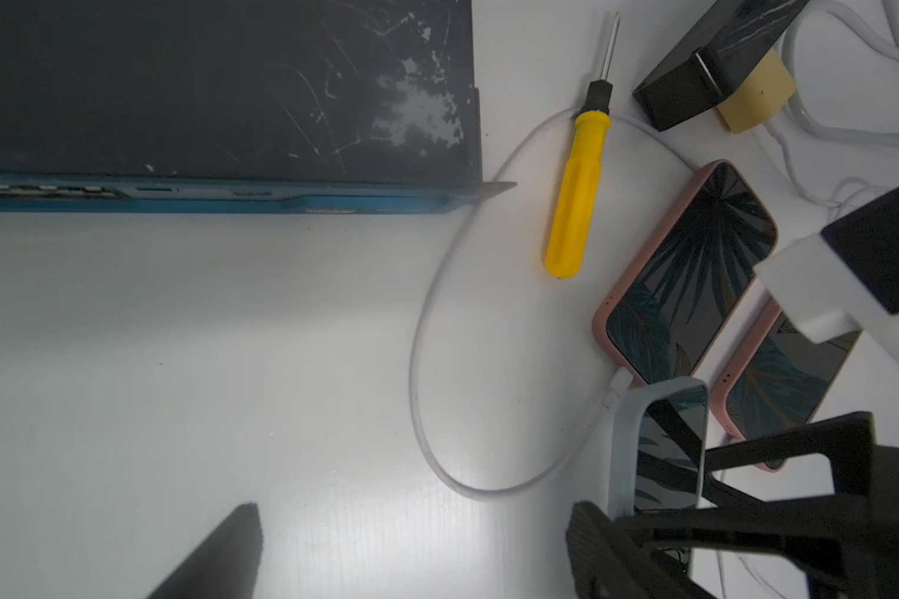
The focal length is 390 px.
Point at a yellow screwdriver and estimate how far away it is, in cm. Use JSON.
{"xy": [592, 125], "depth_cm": 23.0}
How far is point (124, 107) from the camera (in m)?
0.136
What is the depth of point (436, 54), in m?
0.171
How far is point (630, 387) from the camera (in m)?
0.249
